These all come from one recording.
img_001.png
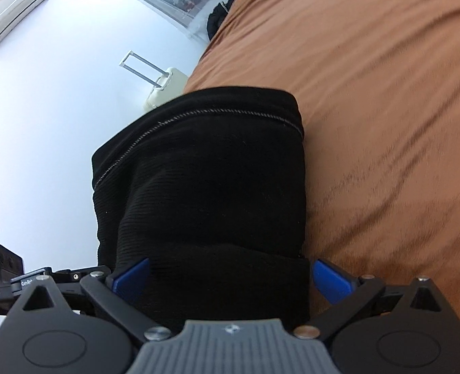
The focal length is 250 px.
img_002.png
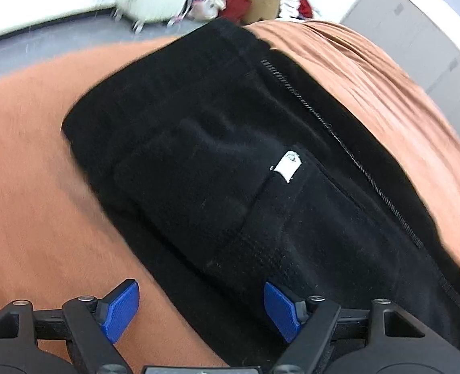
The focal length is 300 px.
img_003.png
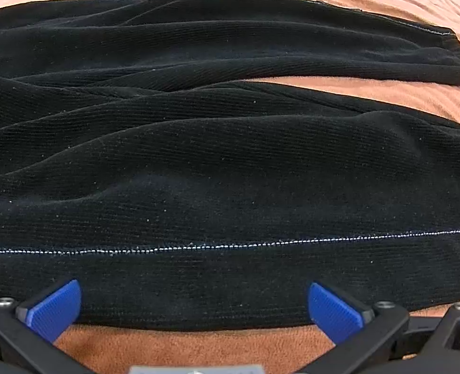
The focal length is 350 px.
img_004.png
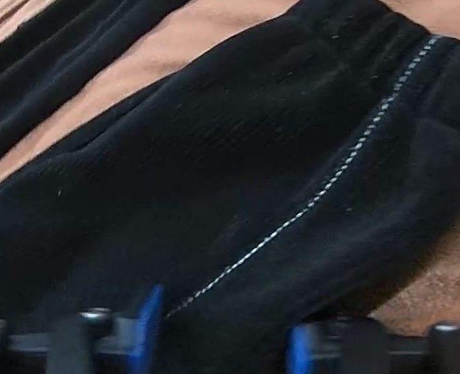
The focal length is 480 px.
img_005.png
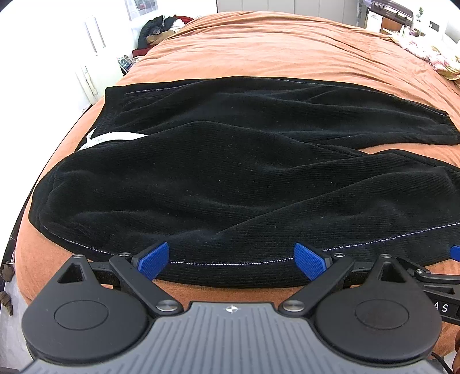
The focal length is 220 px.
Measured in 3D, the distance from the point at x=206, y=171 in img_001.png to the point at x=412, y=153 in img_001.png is 14.3 cm.
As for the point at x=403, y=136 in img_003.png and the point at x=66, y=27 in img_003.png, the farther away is the point at x=66, y=27 in img_003.png.
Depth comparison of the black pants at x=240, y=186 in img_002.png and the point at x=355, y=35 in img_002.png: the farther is the point at x=355, y=35 in img_002.png.
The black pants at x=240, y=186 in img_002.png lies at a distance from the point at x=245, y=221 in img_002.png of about 1.9 cm.
